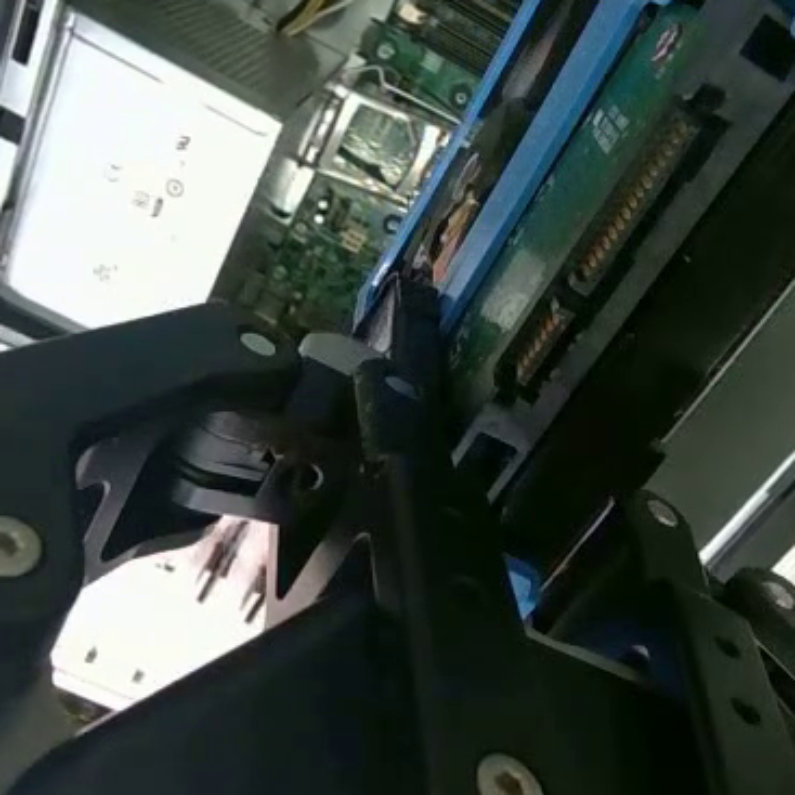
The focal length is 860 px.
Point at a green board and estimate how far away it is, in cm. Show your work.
Position in the image: (607, 148)
Opposite edges: (454, 391), (692, 10)
Size in pixels = √((692 - 454)² + (391 - 10)²) = 449 px
Physical size ≈ 6.2 cm
Distance = focal length × physical size / size in pixels = 860 × 6.2 / 449 = 11.9 cm
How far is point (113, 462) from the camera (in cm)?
9.7
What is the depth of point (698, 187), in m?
0.106
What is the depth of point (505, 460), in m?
0.127
